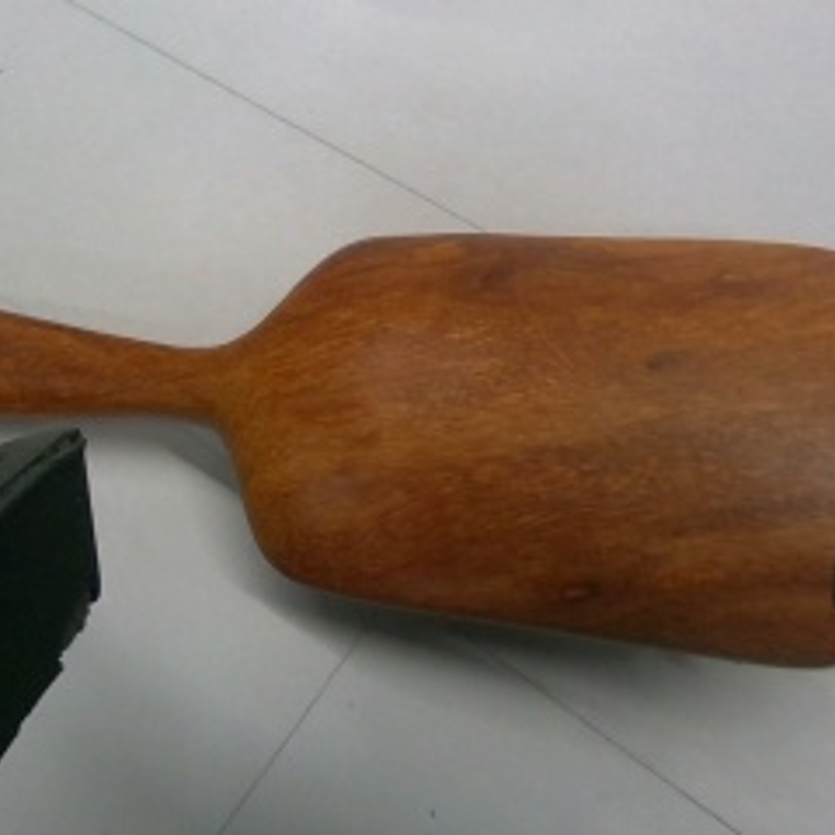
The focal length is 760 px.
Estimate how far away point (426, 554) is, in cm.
14.4
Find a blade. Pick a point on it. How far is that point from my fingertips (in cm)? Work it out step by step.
Where the fingertips would meet: pixel (451, 461), depth ≈ 11.2 cm
Blade: pixel (561, 433), depth ≈ 14.1 cm
Forward = object depth - fingertip depth = 14.1 - 11.2 = 2.9 cm
Right of the fingertips ≈ 2.3 cm
Down from the fingertips ≈ -0.3 cm
Total distance = √(forward² + right² + down²) = √(2.9² + 2.3² + (-0.3)²) = 3.7 cm
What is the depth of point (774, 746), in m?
0.164
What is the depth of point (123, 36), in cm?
24.4
